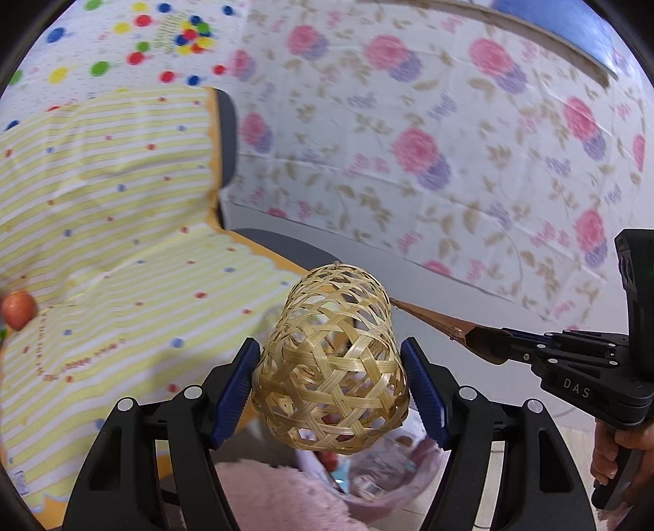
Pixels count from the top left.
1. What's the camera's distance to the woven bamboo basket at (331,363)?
From the lens, the woven bamboo basket at (331,363) is about 86 mm away.
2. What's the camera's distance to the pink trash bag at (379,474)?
From the lens, the pink trash bag at (379,474) is about 314 mm away.
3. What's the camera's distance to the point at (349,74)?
From the lens, the point at (349,74) is about 477 mm away.
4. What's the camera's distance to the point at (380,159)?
From the lens, the point at (380,159) is about 552 mm away.
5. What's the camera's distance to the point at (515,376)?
From the lens, the point at (515,376) is about 616 mm away.
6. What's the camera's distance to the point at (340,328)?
From the lens, the point at (340,328) is about 95 mm away.
